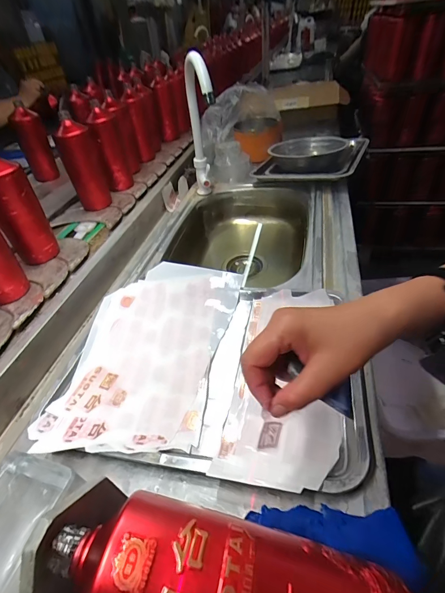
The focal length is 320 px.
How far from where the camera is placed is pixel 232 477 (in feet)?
1.002

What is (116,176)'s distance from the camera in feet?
2.902

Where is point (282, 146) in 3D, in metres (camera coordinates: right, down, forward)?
(0.170, -0.425, 0.915)

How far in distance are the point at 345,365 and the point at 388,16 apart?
1741 millimetres

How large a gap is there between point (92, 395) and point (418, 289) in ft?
1.305

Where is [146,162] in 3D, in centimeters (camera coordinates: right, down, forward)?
(-25.7, -45.6, 109.9)

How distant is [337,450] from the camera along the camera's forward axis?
0.332 meters

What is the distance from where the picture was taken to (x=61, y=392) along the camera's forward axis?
16.97 inches

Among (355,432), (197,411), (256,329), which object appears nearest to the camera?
(355,432)

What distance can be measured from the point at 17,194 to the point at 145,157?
0.592 m

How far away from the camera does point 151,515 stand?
21.1 cm

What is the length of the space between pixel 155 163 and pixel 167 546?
3.450ft

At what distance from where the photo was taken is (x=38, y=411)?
408 millimetres

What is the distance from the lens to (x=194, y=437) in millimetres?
364

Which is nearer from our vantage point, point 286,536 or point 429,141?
point 286,536

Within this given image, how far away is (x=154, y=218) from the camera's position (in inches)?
32.91

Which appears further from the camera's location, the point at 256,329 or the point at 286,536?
the point at 256,329

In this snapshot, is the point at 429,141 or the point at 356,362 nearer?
the point at 356,362

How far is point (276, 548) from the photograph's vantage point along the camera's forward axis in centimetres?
20.5

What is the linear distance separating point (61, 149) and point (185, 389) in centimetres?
66.5

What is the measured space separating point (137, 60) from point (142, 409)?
2729 mm

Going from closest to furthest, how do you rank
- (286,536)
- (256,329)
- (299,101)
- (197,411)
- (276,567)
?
1. (276,567)
2. (286,536)
3. (197,411)
4. (256,329)
5. (299,101)

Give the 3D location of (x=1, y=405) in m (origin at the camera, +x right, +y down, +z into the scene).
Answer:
(-0.301, 0.148, 0.441)
